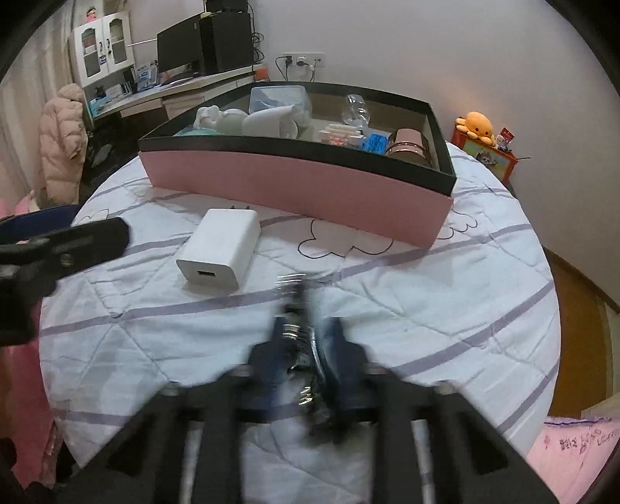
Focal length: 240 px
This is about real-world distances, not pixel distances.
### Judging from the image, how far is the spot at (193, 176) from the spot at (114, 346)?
I'd say 15.1 cm.

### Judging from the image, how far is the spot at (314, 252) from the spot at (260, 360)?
I'd say 8.3 cm.

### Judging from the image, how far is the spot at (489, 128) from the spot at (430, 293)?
I'd say 109.9 cm.

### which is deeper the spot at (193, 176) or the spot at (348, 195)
The spot at (193, 176) is the more distant one.

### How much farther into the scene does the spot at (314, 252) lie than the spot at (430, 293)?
Approximately 2.2 cm.

